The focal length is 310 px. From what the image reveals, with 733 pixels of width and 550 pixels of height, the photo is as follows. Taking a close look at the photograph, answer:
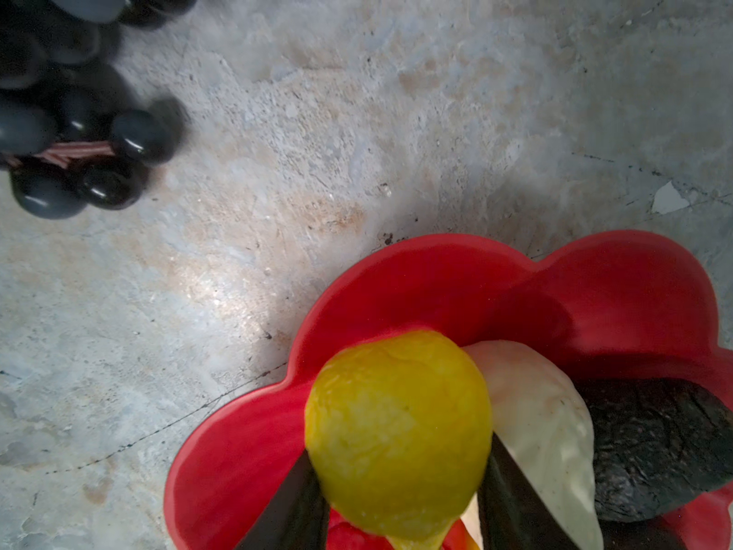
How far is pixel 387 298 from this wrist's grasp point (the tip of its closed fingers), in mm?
44

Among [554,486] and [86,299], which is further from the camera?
[86,299]

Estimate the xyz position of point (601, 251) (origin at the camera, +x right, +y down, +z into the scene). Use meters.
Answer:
(0.081, -0.007, 0.098)

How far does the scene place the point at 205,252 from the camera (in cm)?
14.5

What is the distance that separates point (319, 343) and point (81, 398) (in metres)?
0.14

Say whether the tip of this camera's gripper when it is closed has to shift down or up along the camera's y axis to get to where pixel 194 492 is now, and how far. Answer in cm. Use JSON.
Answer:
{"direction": "down", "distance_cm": 2.1}

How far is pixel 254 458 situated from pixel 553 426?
111mm

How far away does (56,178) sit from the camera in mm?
115

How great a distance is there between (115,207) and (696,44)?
255 millimetres

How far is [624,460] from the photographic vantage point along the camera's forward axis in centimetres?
11.3

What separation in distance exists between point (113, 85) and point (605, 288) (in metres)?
0.20

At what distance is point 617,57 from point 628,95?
1.7cm

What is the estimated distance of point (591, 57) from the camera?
0.415ft

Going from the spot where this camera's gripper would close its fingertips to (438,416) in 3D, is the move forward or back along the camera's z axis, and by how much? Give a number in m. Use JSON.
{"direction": "back", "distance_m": 0.029}

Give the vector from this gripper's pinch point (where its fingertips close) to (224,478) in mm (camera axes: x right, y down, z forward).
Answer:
(-63, 21, 27)

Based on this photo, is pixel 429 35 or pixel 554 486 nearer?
pixel 554 486

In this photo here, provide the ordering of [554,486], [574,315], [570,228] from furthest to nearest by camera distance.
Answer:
1. [570,228]
2. [574,315]
3. [554,486]

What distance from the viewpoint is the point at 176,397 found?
164mm

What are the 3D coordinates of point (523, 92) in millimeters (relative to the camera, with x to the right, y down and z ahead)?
(70, -76, 130)

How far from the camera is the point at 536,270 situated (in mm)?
102

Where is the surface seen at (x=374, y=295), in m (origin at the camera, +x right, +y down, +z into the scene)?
(0.003, 0.006, 0.101)

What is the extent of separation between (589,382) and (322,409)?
12.4 centimetres

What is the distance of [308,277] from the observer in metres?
0.15

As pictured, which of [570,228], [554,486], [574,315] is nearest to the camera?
[554,486]

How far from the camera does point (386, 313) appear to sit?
10.9 cm

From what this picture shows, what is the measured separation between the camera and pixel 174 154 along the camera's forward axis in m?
0.13
